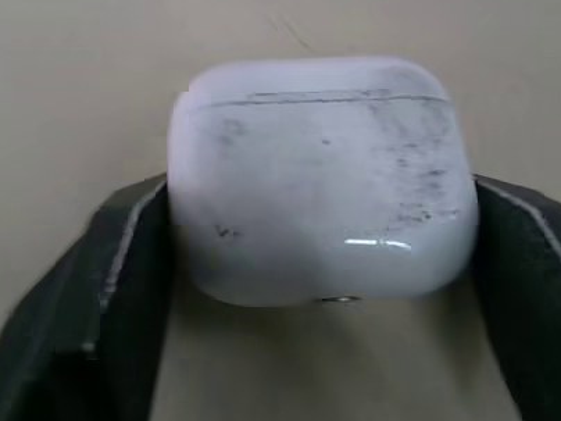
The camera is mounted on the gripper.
Input: how wide would u say the white earbud case is
A) 2 cm
B) 10 cm
C) 5 cm
D) 1 cm
Output: C
Input: What's the distance to the white earbud case from the camera position?
A) 14 cm
B) 8 cm
Output: B
